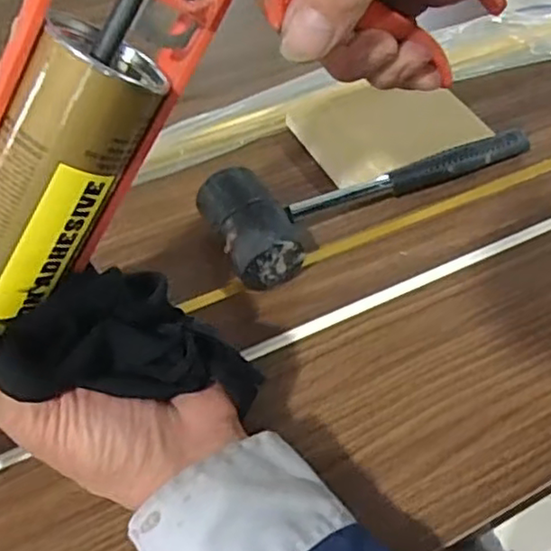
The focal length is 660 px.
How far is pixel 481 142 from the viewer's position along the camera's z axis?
1.630 feet

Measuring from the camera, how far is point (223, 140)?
20.53 inches

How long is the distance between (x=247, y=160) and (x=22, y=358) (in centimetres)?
28.8

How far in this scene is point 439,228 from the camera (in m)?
0.472

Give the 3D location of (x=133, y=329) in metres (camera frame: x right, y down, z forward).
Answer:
(-0.060, 0.023, 0.284)

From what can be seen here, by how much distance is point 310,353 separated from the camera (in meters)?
0.409

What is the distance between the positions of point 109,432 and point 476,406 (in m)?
0.219

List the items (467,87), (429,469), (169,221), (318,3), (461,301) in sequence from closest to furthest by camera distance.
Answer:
(318,3)
(429,469)
(461,301)
(169,221)
(467,87)

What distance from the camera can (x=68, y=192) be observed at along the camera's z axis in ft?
0.830

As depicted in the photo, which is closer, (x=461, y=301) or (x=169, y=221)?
(x=461, y=301)

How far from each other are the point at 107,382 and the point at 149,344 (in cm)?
2.3

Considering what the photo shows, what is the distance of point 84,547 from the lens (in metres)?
0.337

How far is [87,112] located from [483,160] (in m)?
0.342

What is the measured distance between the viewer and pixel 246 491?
275 mm

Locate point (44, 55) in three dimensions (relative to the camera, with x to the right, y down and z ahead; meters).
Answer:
(-0.079, -0.076, 0.234)

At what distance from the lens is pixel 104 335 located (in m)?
0.277

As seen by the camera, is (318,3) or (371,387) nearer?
(318,3)

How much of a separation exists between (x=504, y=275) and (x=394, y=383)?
0.118 m

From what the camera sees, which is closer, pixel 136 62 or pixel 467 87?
pixel 136 62

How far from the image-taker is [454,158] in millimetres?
488

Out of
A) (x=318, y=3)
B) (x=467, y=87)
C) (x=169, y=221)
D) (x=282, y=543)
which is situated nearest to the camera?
(x=318, y=3)

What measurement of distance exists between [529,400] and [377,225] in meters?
0.161

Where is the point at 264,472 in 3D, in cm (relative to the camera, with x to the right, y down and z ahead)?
(-0.5, 8.7, 28.9)
